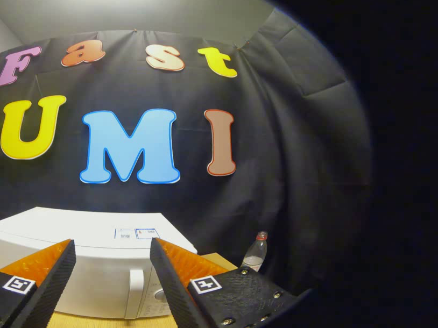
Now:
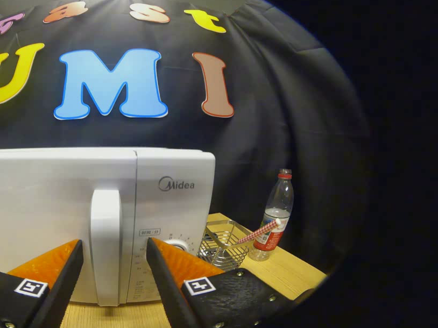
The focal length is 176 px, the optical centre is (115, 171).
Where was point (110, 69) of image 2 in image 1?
[129, 134]
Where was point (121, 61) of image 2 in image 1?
[139, 124]
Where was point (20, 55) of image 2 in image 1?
[43, 107]
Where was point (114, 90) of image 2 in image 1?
[133, 157]
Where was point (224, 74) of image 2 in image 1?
[231, 130]
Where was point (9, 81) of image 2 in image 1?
[35, 136]
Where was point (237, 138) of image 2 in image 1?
[235, 193]
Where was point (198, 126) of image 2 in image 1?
[203, 184]
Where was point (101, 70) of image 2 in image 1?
[121, 135]
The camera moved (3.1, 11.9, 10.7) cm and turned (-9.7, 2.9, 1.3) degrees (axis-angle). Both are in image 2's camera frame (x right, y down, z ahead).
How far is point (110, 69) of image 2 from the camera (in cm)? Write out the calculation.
Match in image 1: (129, 134)
Lens distortion: too large to triangulate
Depth by eye ≈ 47.6 cm
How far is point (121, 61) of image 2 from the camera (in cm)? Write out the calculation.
Match in image 1: (139, 124)
Lens distortion: too large to triangulate
Depth by eye ≈ 47.1 cm
